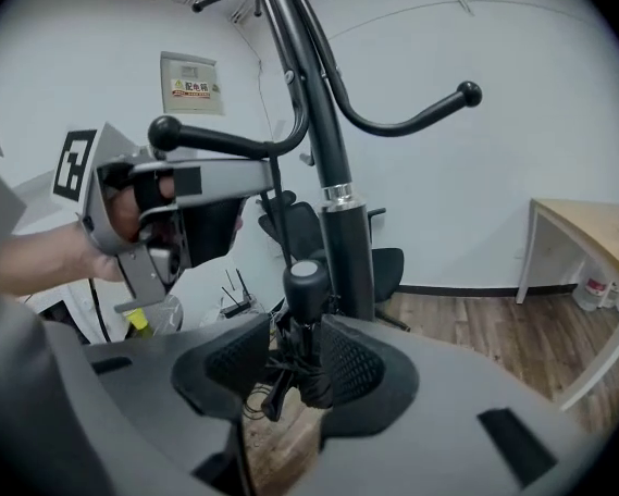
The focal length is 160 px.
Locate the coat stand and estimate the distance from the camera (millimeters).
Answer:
[331, 149], 132 millimeters

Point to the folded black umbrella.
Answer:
(305, 329)

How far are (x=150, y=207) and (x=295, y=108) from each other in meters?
0.139

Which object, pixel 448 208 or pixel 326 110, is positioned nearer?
pixel 326 110

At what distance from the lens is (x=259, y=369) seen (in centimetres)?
8.8

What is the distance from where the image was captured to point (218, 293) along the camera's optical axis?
105.7 cm

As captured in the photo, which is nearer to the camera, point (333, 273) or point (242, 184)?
point (242, 184)

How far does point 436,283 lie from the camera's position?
1.109 meters

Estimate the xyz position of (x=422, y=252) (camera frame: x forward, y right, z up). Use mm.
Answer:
(1080, 824, -44)

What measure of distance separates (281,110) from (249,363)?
63.95 inches

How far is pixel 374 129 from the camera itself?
11.5 cm

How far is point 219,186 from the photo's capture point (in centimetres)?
9.1

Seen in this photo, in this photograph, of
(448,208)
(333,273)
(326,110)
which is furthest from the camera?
(448,208)

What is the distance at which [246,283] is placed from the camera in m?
1.208

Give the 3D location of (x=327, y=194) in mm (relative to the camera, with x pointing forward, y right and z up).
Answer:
(147, 17, 50)

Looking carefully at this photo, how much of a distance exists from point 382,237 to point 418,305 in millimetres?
605

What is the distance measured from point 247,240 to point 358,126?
1194mm

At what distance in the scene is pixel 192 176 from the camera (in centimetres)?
8.1

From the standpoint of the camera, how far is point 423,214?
0.975 m
